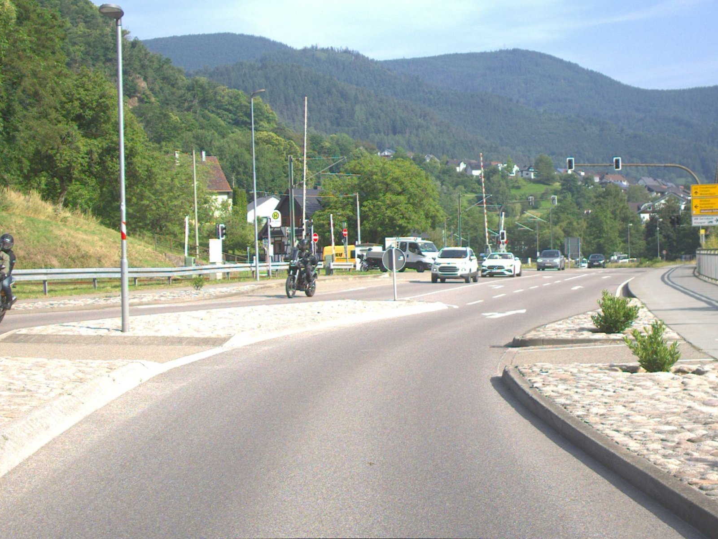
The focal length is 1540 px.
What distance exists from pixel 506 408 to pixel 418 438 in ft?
10.6

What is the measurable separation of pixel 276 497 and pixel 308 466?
4.78 feet

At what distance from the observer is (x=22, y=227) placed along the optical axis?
72.3 m

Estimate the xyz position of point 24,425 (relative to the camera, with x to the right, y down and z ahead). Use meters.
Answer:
(-2.63, 1.22, 12.10)

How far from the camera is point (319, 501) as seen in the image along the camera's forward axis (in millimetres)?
9232

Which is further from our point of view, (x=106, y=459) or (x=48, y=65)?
(x=48, y=65)

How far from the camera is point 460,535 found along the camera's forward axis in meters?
8.14

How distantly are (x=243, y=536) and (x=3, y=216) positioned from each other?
2609 inches

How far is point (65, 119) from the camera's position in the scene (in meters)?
76.4

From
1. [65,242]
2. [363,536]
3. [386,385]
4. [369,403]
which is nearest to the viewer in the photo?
[363,536]

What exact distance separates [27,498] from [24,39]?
63.5 metres

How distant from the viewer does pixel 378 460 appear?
11262mm

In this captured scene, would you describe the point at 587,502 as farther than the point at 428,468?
No

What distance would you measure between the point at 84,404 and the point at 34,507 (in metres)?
5.25

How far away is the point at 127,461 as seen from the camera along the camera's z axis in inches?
437

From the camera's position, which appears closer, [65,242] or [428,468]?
[428,468]

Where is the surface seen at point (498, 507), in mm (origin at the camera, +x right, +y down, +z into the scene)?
(823, 1389, 9058)

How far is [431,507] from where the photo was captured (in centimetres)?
907

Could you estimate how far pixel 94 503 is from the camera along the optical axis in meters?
9.10

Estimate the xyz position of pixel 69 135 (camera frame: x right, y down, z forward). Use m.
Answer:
(-14.56, -6.69, 77.21)

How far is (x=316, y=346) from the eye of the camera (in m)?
27.6

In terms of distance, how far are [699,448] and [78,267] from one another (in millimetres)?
62598

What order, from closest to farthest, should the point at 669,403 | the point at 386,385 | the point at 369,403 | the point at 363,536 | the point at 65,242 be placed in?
1. the point at 363,536
2. the point at 669,403
3. the point at 369,403
4. the point at 386,385
5. the point at 65,242
